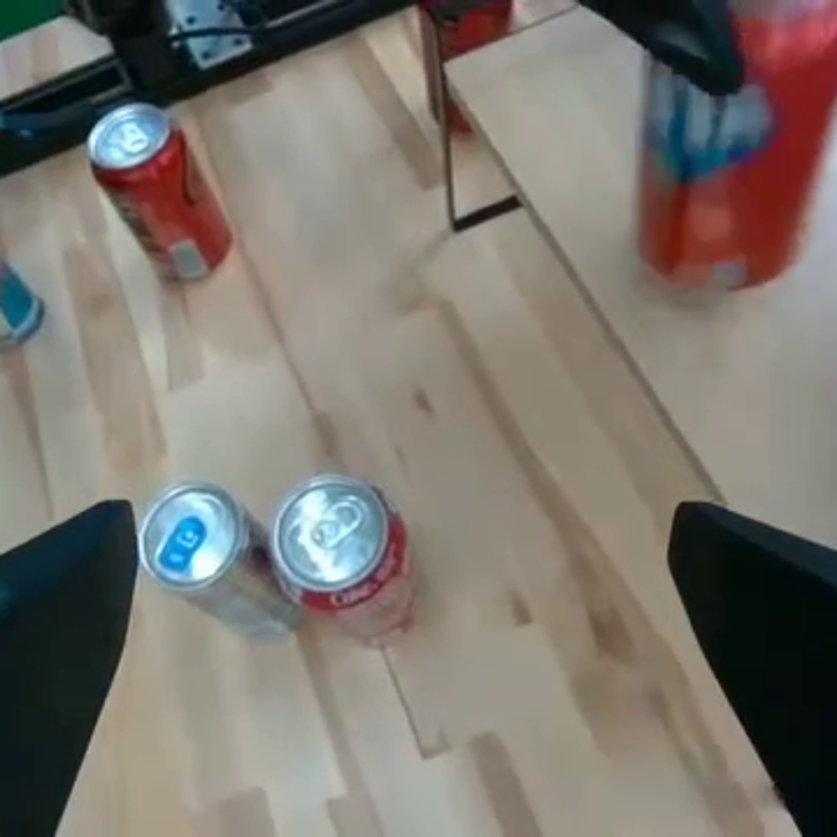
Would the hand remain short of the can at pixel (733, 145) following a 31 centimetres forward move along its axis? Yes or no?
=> no
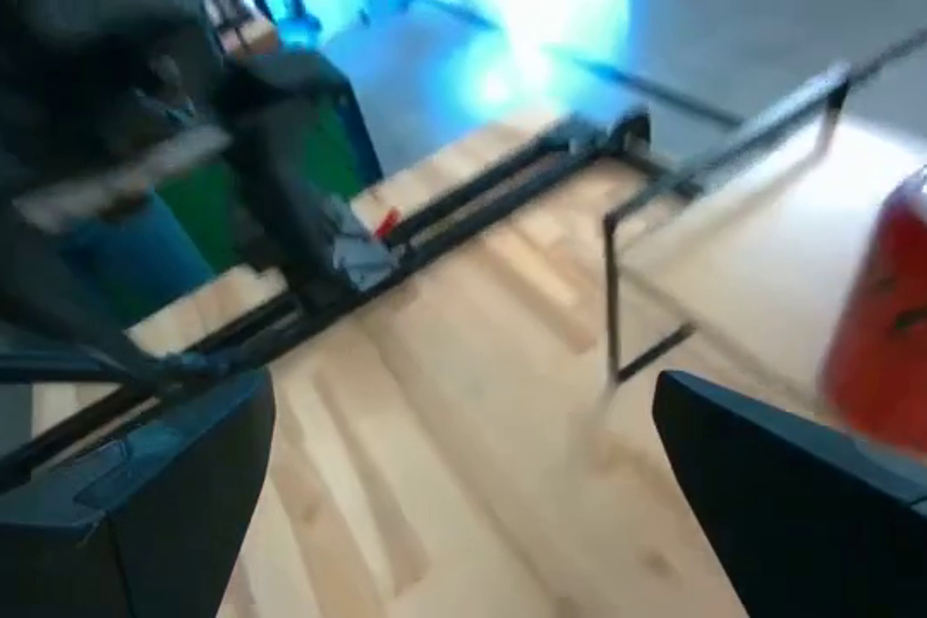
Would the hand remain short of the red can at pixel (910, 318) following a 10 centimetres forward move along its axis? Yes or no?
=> no
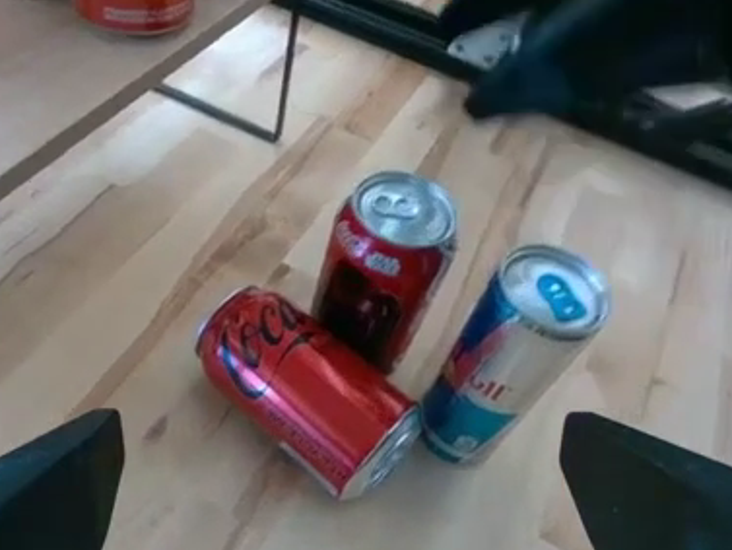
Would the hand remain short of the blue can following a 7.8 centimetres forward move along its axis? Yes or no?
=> yes
